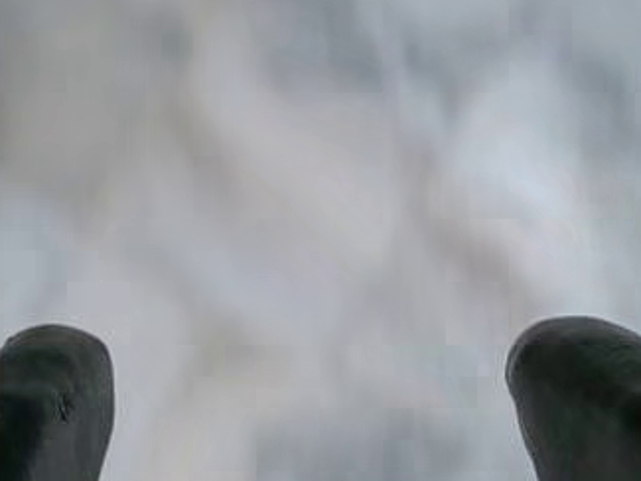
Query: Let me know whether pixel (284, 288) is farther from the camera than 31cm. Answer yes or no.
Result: Yes
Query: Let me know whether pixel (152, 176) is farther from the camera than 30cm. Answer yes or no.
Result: Yes
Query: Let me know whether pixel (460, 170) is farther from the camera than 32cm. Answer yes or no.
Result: Yes
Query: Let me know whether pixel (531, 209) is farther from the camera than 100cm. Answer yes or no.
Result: No
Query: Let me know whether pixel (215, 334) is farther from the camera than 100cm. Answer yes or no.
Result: No
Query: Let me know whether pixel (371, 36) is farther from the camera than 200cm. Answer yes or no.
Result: No
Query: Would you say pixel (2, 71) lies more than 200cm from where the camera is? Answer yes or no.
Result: No
